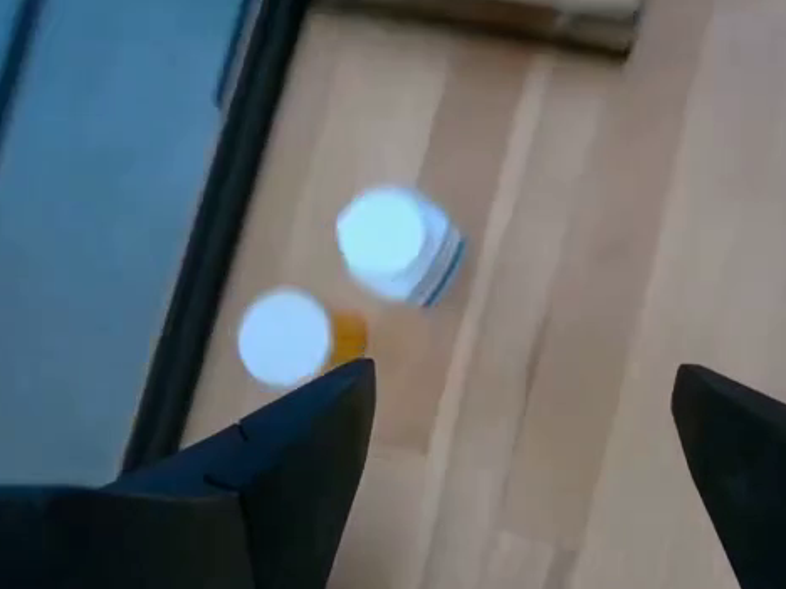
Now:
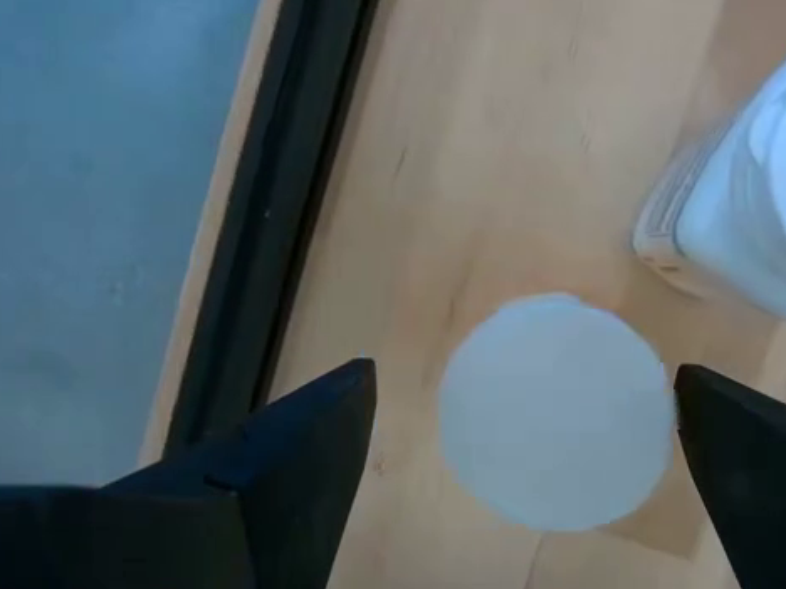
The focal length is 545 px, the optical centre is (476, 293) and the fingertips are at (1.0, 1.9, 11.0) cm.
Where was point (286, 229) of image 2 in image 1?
[211, 273]
